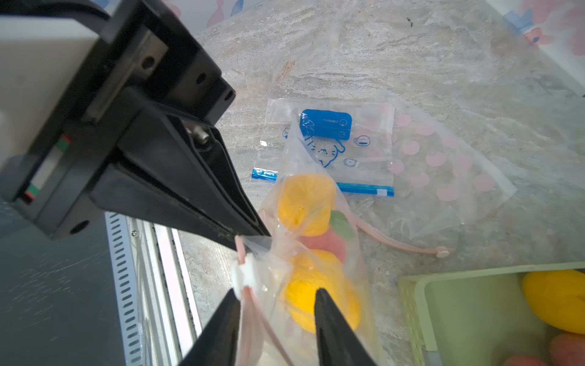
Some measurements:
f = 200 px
Please tell me the depth of the blue zipper near x=329, y=142 as seen from the camera.
Answer:
14.8 inches
Which is farther out, pixel x=354, y=82 or pixel x=478, y=207?
Answer:
pixel x=354, y=82
how far away is pixel x=222, y=264 from the camera in this shot
Answer:
13.6 inches
What's the depth of pixel x=509, y=52 in this frame?
Answer:
14.8 inches
what depth is pixel x=464, y=137 at
Answer:
13.6 inches
Distance of pixel x=386, y=159 from the lens?
Answer:
13.8 inches
How far does pixel x=422, y=102 lie from the point of view of this shot?
Answer:
14.6 inches
